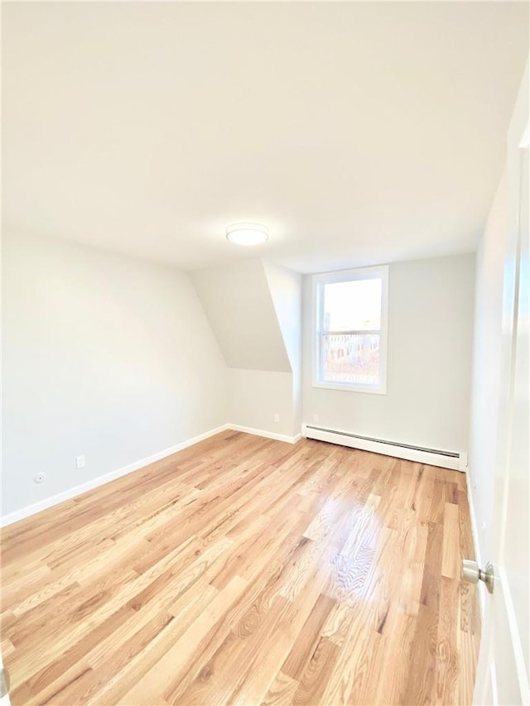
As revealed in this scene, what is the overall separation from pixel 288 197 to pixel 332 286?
7.30ft

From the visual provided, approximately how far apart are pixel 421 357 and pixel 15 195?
3.70 metres

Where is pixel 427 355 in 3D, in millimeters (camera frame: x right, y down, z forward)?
(1805, 28, 3096)

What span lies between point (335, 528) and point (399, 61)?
2.58 meters

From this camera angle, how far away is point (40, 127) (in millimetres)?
1139

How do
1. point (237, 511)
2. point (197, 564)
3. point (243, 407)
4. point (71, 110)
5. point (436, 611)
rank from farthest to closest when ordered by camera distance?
1. point (243, 407)
2. point (237, 511)
3. point (197, 564)
4. point (436, 611)
5. point (71, 110)

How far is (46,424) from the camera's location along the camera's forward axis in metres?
2.39

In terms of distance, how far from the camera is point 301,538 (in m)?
2.04

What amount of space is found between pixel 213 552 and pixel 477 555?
1.72 m

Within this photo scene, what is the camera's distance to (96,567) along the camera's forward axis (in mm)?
1787

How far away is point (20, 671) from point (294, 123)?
2605 millimetres

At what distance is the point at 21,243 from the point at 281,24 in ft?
8.11

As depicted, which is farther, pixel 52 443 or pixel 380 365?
pixel 380 365

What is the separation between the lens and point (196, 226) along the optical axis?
2.11 meters

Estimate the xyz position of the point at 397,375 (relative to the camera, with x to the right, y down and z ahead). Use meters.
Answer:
(1.55, 0.26, 3.28)

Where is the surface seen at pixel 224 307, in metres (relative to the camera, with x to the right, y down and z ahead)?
(-0.53, -0.59, 3.63)

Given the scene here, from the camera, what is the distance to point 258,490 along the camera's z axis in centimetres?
266

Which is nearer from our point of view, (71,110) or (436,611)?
(71,110)

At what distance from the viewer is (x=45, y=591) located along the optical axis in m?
1.62

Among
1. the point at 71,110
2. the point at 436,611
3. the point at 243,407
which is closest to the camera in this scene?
the point at 71,110

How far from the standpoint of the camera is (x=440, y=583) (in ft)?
5.39

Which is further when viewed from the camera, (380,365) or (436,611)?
(380,365)

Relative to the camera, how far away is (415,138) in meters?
1.18
